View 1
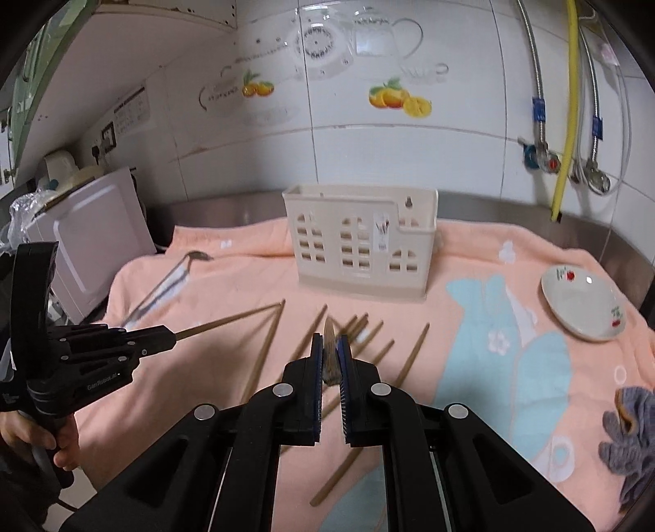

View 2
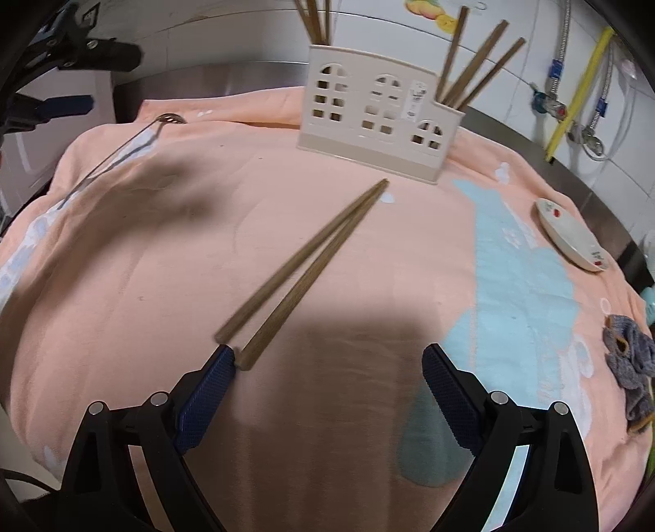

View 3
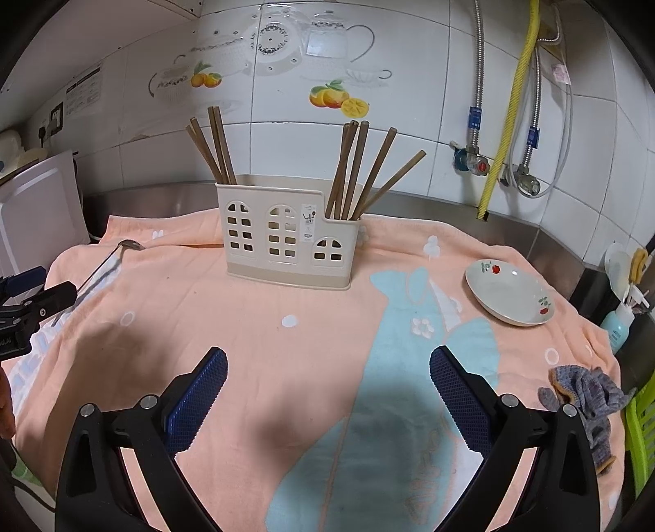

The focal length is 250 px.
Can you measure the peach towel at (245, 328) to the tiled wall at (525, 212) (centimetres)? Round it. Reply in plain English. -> My estimate is 60 cm.
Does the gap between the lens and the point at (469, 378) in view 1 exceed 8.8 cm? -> yep
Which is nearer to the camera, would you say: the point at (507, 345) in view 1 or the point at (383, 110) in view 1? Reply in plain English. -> Going with the point at (507, 345) in view 1.
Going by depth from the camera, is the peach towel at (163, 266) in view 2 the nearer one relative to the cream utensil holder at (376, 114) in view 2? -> yep
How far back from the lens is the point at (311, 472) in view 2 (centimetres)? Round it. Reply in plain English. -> About 9 cm from the camera.
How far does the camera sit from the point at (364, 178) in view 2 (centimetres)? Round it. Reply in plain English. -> 26 cm, roughly.
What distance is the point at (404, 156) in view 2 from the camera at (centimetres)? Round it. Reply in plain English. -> Roughly 27 cm from the viewpoint.
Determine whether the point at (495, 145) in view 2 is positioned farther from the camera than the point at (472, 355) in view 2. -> yep
